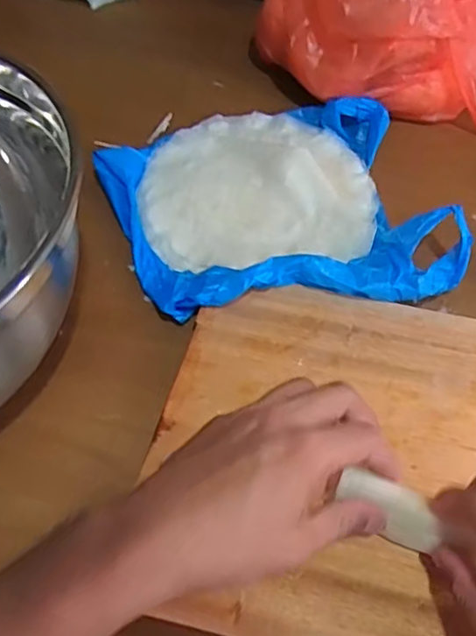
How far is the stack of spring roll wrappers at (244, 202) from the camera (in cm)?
56.2
